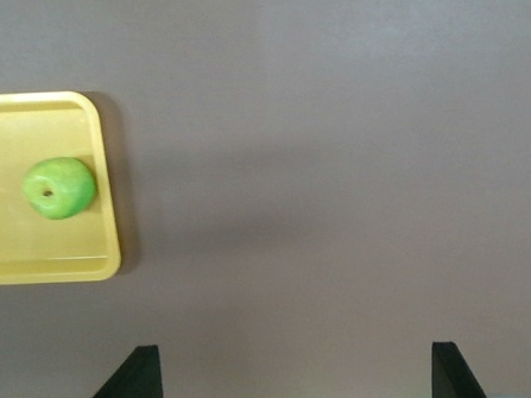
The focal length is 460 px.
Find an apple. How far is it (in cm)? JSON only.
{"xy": [61, 188], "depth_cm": 57.6}
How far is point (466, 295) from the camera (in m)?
0.681
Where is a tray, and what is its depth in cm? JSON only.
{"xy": [29, 267], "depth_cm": 66.1}
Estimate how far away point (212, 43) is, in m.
0.602
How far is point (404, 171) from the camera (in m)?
0.638
